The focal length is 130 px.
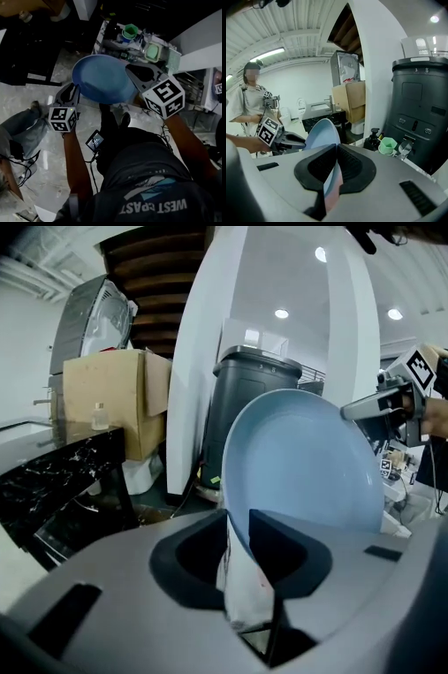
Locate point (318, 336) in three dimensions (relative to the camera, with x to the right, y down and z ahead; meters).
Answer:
(2.950, -3.675, 2.838)

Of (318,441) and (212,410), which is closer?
(318,441)

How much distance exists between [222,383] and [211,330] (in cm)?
54.7

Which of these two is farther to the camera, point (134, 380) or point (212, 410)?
point (212, 410)

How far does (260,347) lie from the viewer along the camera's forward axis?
1.47 m

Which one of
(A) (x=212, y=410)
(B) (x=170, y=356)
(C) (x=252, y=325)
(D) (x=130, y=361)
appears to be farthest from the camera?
(B) (x=170, y=356)

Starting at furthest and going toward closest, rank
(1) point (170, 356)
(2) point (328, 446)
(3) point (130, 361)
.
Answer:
(1) point (170, 356) > (3) point (130, 361) > (2) point (328, 446)

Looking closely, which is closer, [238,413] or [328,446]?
[328,446]

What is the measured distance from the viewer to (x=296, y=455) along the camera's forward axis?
0.507 ft

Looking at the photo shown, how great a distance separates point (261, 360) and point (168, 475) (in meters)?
0.87

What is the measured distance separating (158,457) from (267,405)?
4.167ft

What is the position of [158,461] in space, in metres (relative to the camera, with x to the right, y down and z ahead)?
(-0.625, 0.109, 1.202)

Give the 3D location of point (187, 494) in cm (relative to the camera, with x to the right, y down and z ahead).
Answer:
(-26.0, 31.3, 91.5)

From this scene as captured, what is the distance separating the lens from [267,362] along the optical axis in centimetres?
64.6

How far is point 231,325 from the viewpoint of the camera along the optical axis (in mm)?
1373

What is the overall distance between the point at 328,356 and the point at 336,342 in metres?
0.10

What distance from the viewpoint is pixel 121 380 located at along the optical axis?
0.42 metres

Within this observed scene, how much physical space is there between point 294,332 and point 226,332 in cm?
328.6

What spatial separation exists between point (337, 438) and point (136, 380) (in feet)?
2.03

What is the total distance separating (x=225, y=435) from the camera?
793mm

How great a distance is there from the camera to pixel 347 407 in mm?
156

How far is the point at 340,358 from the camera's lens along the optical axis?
46.4cm

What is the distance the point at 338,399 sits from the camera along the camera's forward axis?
0.51 metres
